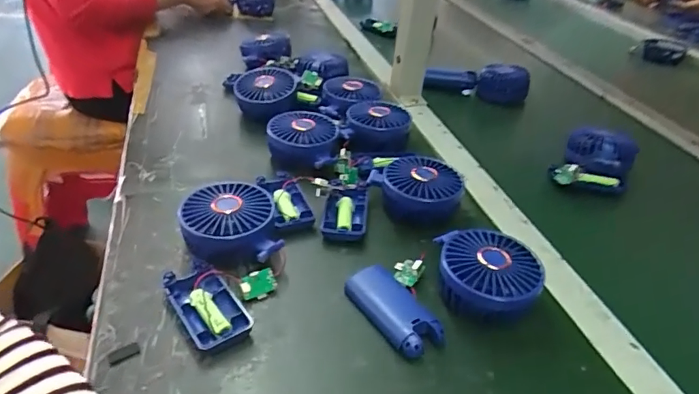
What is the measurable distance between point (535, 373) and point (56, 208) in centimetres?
149.3

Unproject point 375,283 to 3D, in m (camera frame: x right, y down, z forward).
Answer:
(0.023, 0.077, 0.431)

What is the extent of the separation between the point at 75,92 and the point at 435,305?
2.942ft

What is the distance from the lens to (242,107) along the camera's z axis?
2.199 feet

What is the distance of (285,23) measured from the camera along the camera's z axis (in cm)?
100.5

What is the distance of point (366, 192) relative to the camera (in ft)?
1.746

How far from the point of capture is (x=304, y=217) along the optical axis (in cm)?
49.4

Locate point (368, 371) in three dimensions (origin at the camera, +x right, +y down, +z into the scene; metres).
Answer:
(0.015, 0.137, 0.378)

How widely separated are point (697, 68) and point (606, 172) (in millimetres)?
689

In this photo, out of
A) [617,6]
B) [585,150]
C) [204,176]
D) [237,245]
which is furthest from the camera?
[617,6]

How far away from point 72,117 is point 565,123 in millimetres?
953

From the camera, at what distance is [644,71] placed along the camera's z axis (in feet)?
3.716

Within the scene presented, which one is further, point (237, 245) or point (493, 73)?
point (493, 73)

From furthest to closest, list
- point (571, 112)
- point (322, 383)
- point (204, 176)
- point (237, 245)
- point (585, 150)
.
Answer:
1. point (571, 112)
2. point (585, 150)
3. point (204, 176)
4. point (237, 245)
5. point (322, 383)

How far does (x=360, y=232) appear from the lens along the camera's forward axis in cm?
48.4

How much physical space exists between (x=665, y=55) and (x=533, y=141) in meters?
0.544

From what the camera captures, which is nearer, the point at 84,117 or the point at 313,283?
the point at 313,283

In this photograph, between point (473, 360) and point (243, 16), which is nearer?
point (473, 360)

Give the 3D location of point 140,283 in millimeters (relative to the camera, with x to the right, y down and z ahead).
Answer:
(-187, 77, 428)

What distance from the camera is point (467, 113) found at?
2.750 ft

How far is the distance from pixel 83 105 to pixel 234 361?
0.839 meters

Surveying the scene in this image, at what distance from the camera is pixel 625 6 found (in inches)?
59.42

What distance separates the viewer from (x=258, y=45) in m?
0.796
